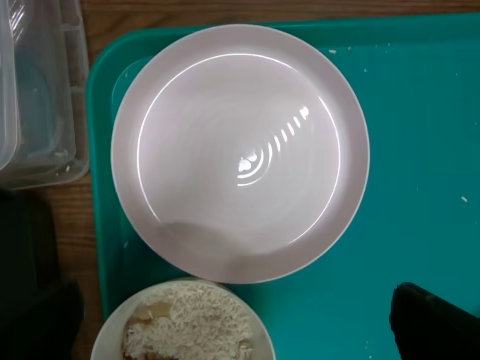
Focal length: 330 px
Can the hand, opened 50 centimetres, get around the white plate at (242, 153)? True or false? True
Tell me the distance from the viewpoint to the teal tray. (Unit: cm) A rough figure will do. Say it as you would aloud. Twenty-six centimetres
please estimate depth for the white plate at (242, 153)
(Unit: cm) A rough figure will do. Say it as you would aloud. Twenty-five centimetres
